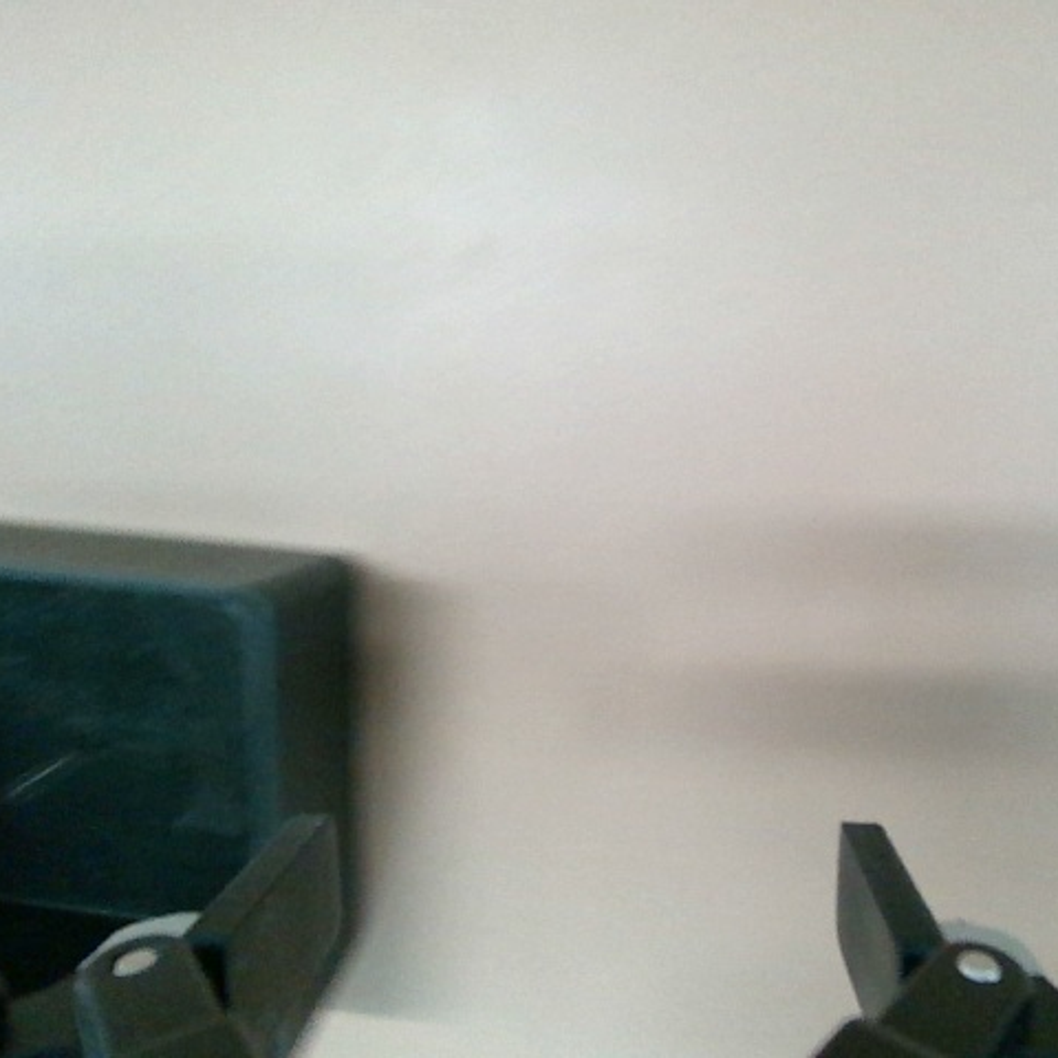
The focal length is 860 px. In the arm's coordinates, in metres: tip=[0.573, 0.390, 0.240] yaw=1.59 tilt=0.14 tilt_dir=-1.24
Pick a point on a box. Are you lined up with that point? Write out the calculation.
Box: pixel (139, 728)
Where the gripper would land: (692, 580)
Gap right in the picture ≈ -0.271 m
Gap up in the picture ≈ -0.073 m
Picture right, in the arm's axes = (cos(yaw), sin(yaw)) = (cos(1.59), sin(1.59)) = (-0.019, 1.000)
Picture up, in the arm's axes = (-sin(yaw), cos(yaw)) = (-1.000, -0.019)
Move = gap right × picture right + gap up × picture up = -0.271 × (-0.019, 1.000) + (-0.073) × (-1.000, -0.019) = (0.078, -0.270) m
Target = tip + move = (0.573, 0.390) + (0.078, -0.270) = (0.651, 0.120) m
Distance to move = √(0.078² + (-0.270)²) = 0.281 m
Lined up (within 0.02 m)? 0.281 ≥ 0.02, so no
